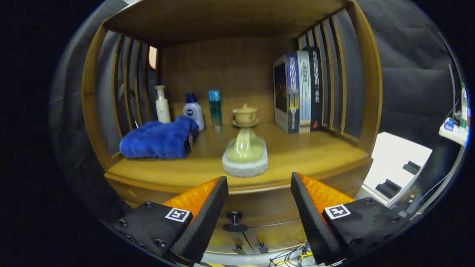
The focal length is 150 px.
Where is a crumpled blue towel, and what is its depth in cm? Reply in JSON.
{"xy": [159, 139], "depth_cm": 24.2}
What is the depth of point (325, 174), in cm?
20.4
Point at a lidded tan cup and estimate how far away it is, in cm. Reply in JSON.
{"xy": [245, 115], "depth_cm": 45.6}
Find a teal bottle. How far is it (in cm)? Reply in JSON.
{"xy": [214, 108], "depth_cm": 44.4}
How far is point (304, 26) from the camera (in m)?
0.361
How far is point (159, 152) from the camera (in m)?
0.235
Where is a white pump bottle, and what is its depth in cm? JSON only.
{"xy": [162, 105], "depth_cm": 40.3}
